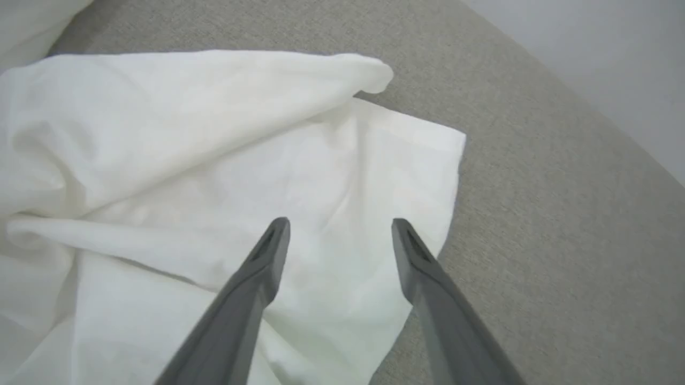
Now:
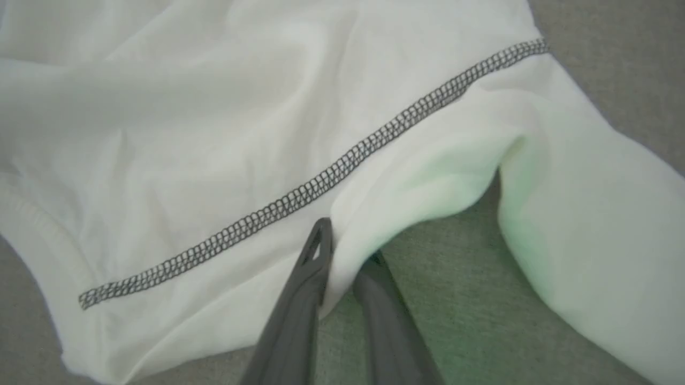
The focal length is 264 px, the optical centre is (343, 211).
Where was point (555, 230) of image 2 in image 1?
out of view
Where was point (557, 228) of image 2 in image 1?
out of view
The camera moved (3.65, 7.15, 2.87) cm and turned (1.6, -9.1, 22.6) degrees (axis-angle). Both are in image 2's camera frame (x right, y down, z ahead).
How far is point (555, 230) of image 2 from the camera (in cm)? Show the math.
Same point in image 1: out of view, so can't triangulate
Depth by eye ≈ 9.1 cm
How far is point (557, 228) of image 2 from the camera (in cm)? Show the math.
Same point in image 1: out of view, so can't triangulate
Depth by eye ≈ 9.1 cm
